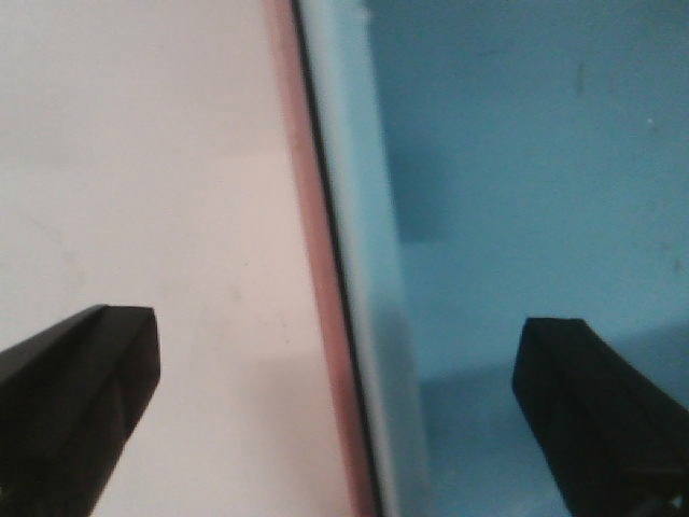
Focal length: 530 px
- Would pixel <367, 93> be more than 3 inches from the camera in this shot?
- yes
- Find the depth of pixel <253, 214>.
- That's 8.5 inches.
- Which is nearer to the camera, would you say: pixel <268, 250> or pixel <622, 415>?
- Pixel <622, 415> is closer.
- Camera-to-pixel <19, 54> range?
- Around 7.9 inches.
